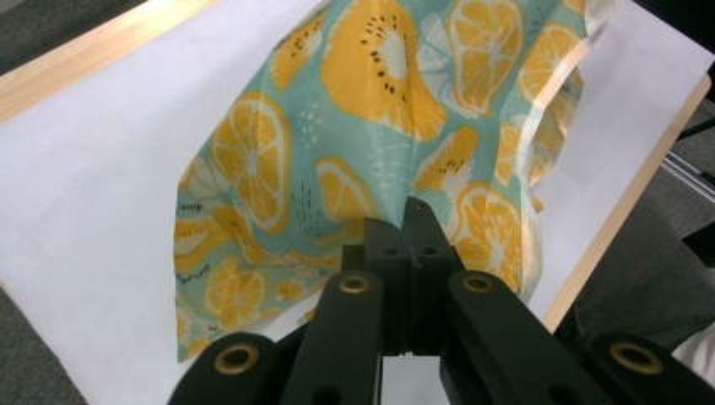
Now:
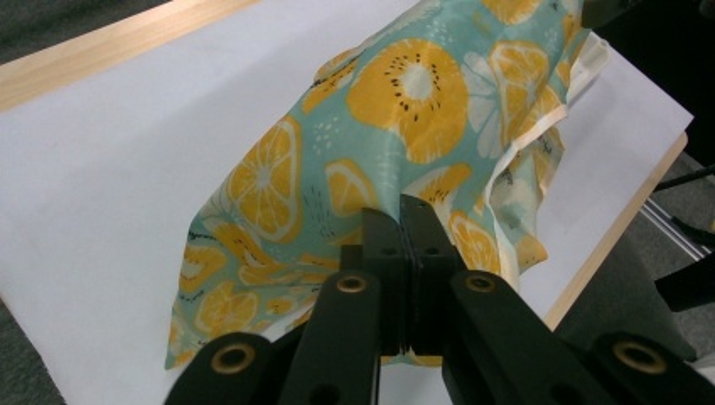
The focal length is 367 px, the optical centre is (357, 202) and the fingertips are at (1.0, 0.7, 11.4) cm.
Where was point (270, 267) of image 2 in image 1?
[262, 254]
